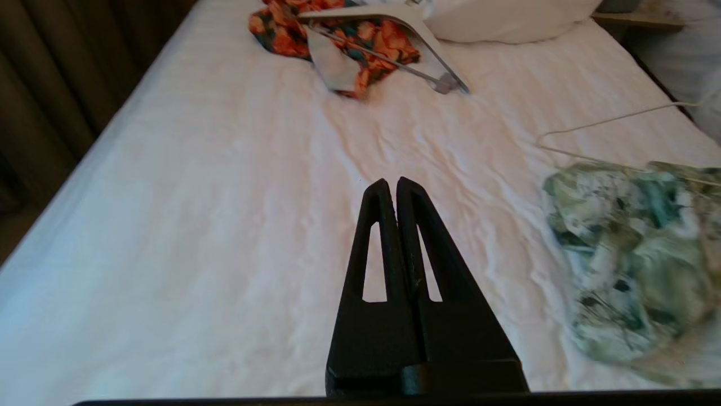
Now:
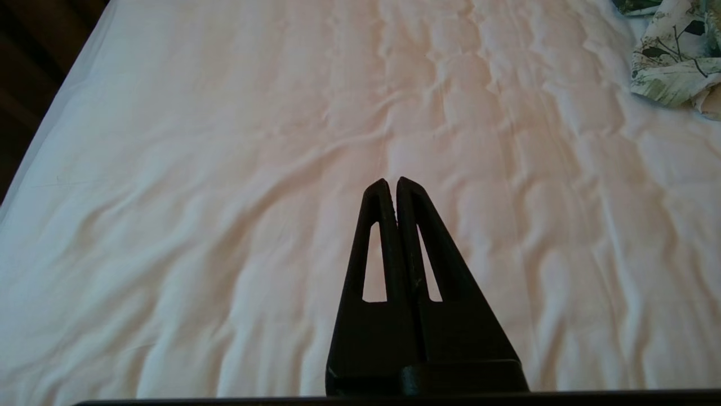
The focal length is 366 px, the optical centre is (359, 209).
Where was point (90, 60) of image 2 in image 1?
[50, 256]
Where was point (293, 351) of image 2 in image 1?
out of view
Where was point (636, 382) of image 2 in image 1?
out of view
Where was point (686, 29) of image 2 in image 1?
[612, 287]
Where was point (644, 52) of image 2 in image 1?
[581, 299]
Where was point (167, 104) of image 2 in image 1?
[127, 325]
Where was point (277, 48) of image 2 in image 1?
[250, 257]
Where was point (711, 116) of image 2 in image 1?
[639, 373]
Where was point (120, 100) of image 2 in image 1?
[75, 316]
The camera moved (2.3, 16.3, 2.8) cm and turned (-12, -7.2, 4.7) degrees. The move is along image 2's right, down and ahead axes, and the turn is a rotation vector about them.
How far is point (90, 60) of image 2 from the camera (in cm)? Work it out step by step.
In image 1: (50, 256)
Lens distortion: small
Corrected for the turn = (50, 256) rotated by (12, 7.2, -4.7) degrees = (126, 199)
Parallax in y = 199 − 60 = 139 px
Pixels from centre = 199 − 209 = -10 px
Depth = (focal length × move down − pixels from centre × move ahead) ÷ parallax = (366 × 16.3 − (-10) × 2.8) ÷ 139 = (5965.8 − (-28)) ÷ 139 = 5993.8 ÷ 139 = 43.1 cm
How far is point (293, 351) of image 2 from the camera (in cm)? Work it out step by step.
In image 1: out of view, so can't triangulate
Depth ≈ 25.8 cm
